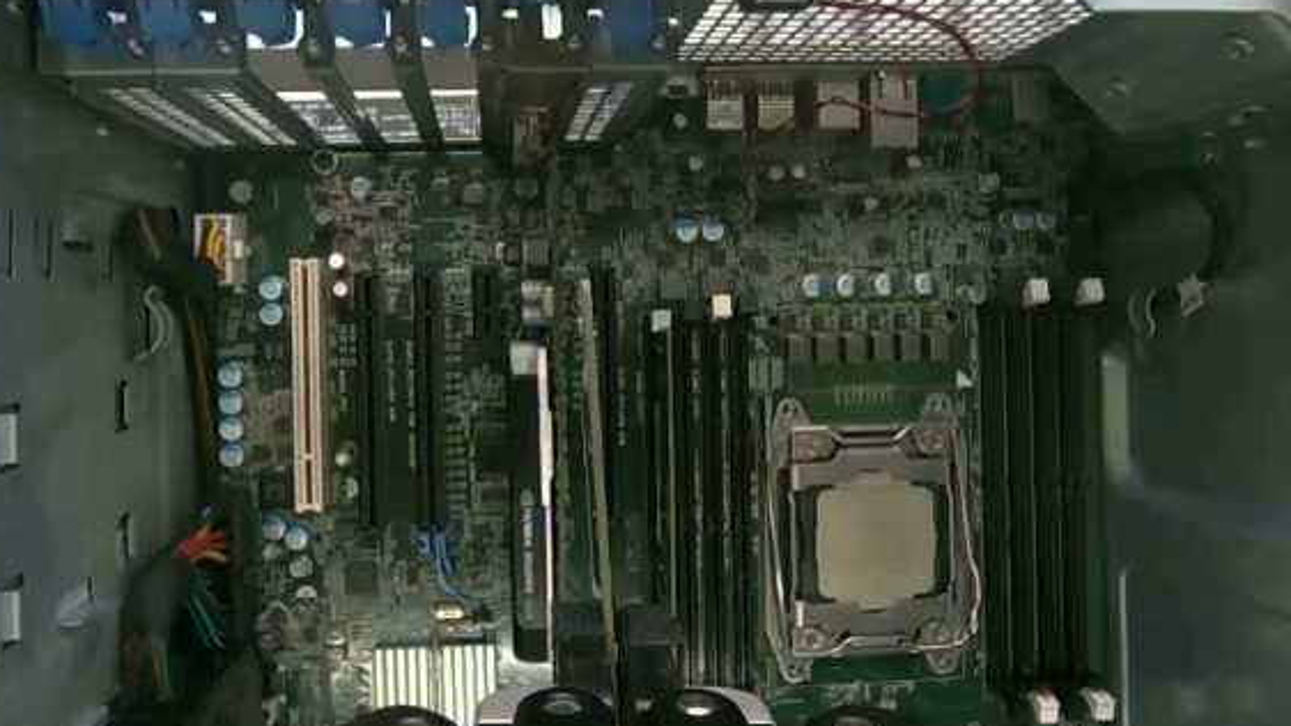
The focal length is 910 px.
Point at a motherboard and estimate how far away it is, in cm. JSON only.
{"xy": [710, 373], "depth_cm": 32.5}
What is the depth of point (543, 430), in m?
0.254
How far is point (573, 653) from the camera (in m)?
0.143
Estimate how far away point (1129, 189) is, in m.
0.317
